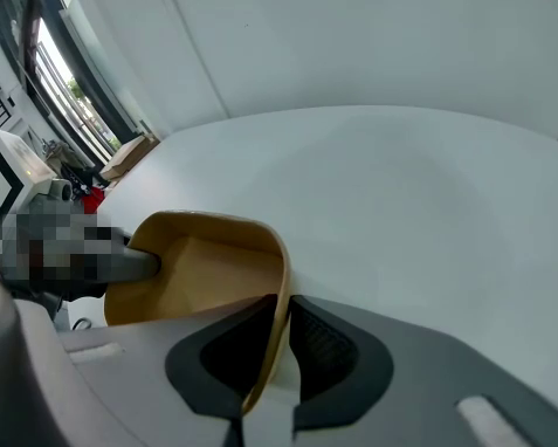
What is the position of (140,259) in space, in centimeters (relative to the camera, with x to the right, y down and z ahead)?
(-13.8, 3.7, 15.2)

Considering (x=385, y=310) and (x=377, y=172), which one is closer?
(x=385, y=310)

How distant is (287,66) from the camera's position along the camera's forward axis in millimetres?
319

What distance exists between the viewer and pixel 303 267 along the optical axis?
0.15 m

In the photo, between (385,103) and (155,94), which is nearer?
(385,103)

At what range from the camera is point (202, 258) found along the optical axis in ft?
0.53

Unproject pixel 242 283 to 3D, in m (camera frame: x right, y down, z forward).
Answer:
(-0.031, 0.051, 0.147)

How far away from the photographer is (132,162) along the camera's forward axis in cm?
55.5

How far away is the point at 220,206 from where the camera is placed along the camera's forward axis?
0.761ft

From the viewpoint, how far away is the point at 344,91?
0.33m

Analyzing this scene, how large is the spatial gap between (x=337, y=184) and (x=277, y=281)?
0.404ft

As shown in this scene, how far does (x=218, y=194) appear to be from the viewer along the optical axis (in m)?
0.25

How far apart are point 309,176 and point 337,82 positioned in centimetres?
29.1

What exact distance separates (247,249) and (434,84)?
1.563 ft

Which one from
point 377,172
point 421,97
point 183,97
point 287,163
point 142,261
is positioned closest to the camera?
point 142,261

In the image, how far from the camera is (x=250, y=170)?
0.26 m

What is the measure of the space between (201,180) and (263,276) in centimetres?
22.3

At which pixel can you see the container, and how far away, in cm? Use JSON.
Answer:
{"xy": [209, 268], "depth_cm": 15.7}
